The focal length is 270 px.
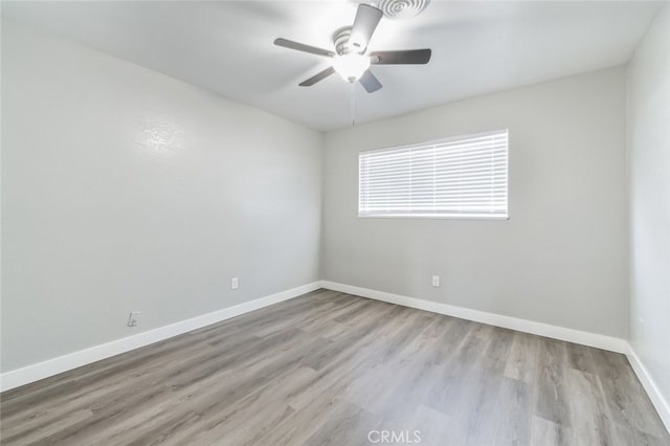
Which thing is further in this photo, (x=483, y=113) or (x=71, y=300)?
(x=483, y=113)

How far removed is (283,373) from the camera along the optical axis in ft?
6.65

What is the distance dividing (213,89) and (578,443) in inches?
154

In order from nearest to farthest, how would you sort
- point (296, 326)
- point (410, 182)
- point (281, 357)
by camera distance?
point (281, 357) < point (296, 326) < point (410, 182)

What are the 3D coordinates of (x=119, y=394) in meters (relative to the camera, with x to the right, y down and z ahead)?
(-1.43, 1.14, 1.78)

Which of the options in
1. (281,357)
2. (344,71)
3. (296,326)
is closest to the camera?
(344,71)

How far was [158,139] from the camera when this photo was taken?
2.53m

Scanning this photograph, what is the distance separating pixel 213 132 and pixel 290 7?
1656 millimetres

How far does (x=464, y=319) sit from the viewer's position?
3.05 metres

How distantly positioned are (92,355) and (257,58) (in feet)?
9.16

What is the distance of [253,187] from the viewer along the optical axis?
11.0 ft

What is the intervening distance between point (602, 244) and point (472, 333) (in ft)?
4.59

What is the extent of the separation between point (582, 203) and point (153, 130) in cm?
404

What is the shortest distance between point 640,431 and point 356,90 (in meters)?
3.26

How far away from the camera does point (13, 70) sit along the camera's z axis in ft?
5.96

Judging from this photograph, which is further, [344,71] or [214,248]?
[214,248]

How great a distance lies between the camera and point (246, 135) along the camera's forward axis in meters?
3.27

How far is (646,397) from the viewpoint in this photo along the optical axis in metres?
1.75

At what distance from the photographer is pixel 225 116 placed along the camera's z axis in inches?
120

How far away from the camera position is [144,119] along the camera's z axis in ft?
7.98

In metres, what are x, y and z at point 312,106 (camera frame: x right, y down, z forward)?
(-0.28, -1.43, 3.28)

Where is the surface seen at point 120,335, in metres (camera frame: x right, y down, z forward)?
(-1.86, 0.98, 2.32)
